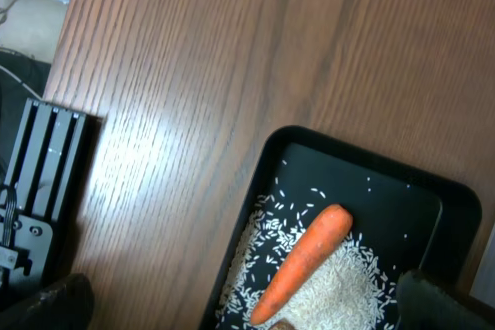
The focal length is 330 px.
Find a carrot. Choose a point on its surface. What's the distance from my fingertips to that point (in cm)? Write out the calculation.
Where the fingertips would meet: at (242, 289), depth ~ 9.5 cm
Carrot: at (319, 242), depth ~ 28.1 cm
Forward = object depth - fingertip depth = 28.1 - 9.5 = 18.6 cm
Right of the fingertips ~ 6.5 cm
Down from the fingertips ~ 2.5 cm
Total distance = sqrt(forward**2 + right**2 + down**2) = sqrt(18.6**2 + 6.5**2 + 2.5**2) = 19.9 cm
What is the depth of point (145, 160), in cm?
31.3
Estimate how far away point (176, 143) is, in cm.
31.1
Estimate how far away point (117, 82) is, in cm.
31.1
